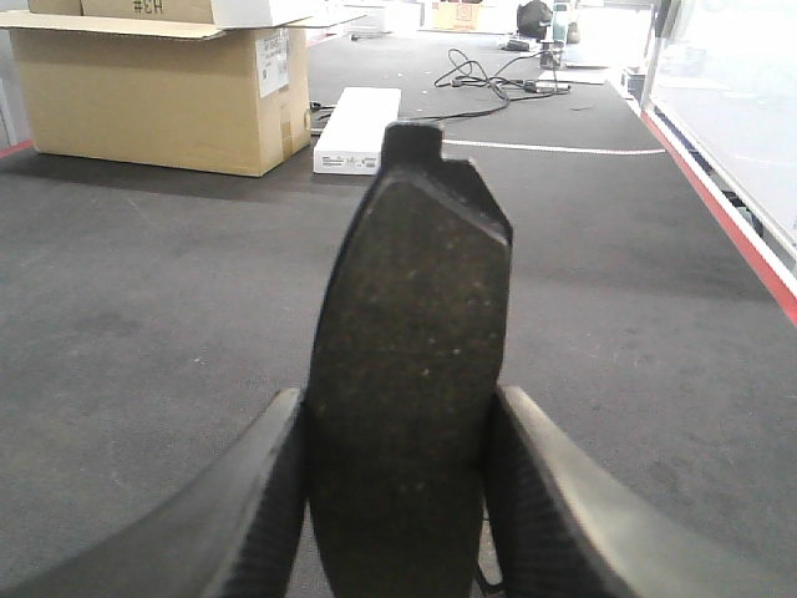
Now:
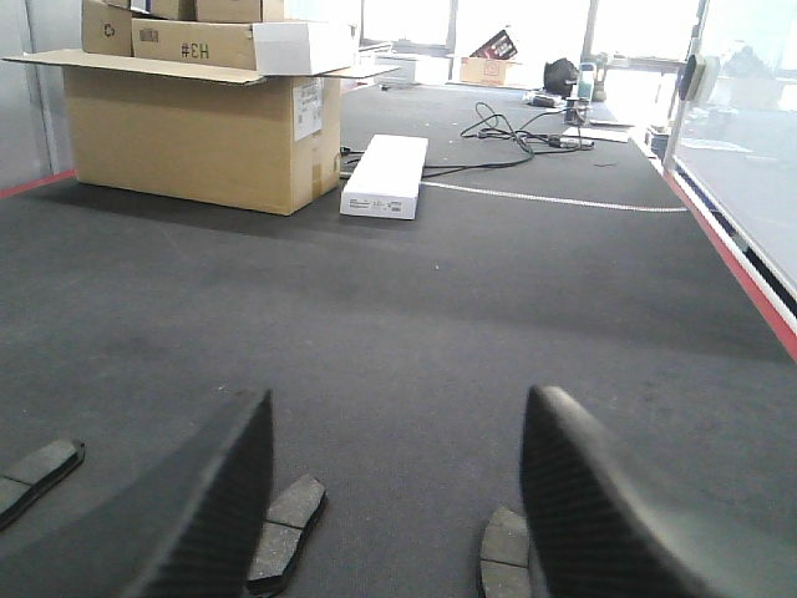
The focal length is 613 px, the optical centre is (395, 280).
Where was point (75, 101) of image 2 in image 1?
[26, 66]
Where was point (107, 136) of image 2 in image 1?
[63, 102]
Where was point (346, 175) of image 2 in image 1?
[318, 131]
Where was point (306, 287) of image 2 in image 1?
[281, 250]
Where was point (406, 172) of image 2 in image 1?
[379, 126]
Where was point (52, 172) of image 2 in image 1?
[10, 143]
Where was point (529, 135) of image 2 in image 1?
[505, 81]
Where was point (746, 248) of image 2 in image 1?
[725, 188]
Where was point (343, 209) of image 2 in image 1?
[315, 168]
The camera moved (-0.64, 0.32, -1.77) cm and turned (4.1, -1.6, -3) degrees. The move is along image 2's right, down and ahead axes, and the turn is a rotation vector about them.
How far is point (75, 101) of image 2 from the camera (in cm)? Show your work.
Same point in image 1: (26, 66)
Lens distortion: small
Without the rotation = (26, 66) rotated by (-4.1, 1.6, 3) degrees = (67, 99)
Parallax in x = 67 - 75 = -8 px, too small to triangulate
Estimated depth ≈ 114.5 cm
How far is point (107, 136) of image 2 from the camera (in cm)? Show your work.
Same point in image 1: (63, 102)
Lens distortion: small
Without the rotation = (63, 102) rotated by (-4.1, 1.6, 3) degrees = (99, 135)
Parallax in x = 99 - 107 = -8 px, too small to triangulate
Estimated depth ≈ 115.6 cm
